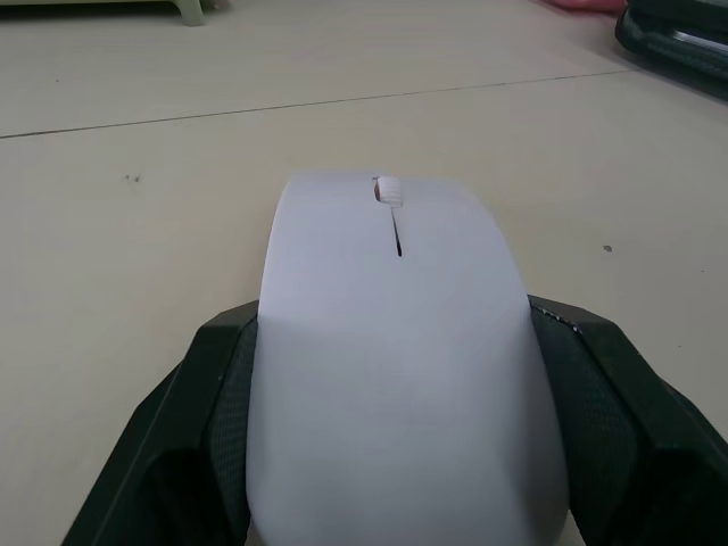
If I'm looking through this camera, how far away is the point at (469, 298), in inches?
3.6 in
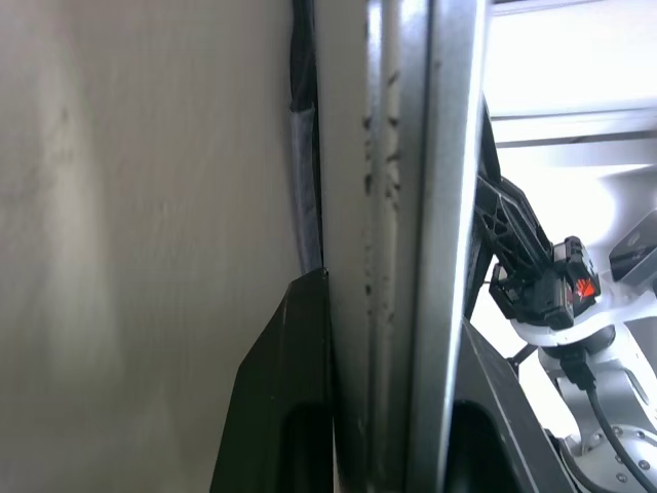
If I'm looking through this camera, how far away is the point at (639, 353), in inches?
9.6 in
